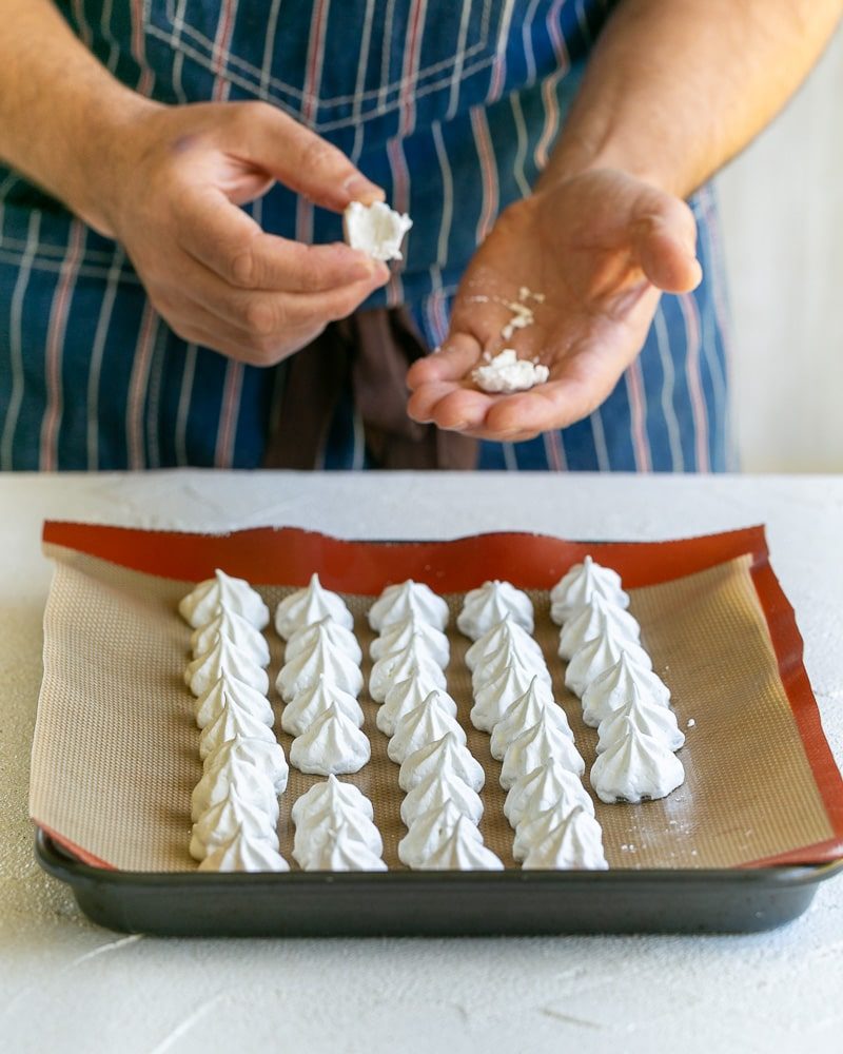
Q1. If I'm looking through this camera, how far away is the piped meringue cookie near (246, 855)?
A1. about 36.3 inches

